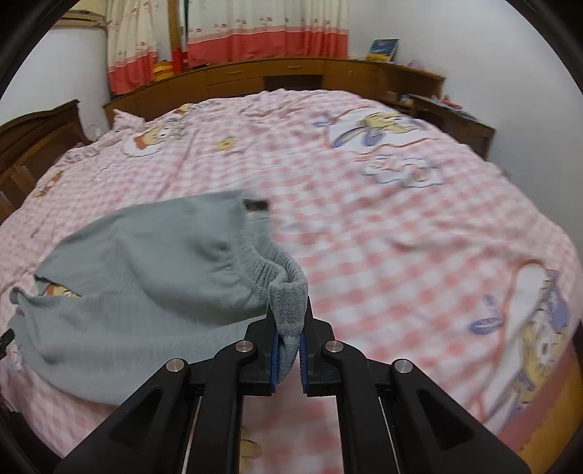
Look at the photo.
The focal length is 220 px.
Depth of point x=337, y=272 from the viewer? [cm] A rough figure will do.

25 centimetres

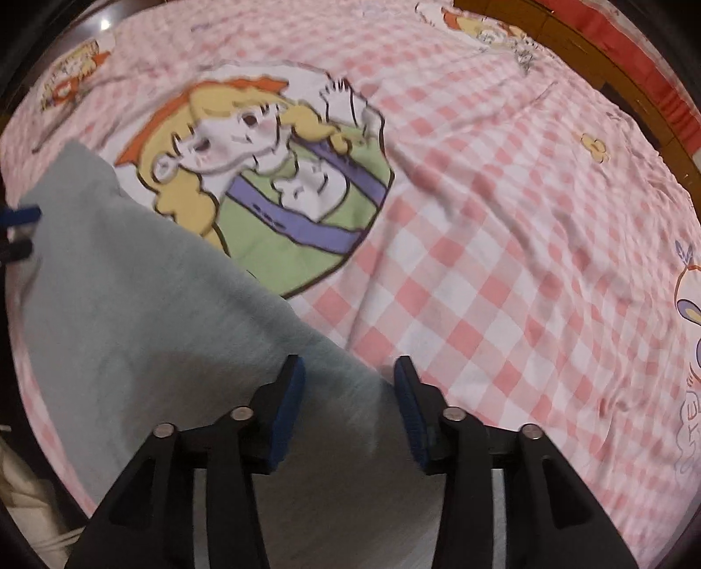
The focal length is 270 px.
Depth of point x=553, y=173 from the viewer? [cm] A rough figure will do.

18 centimetres

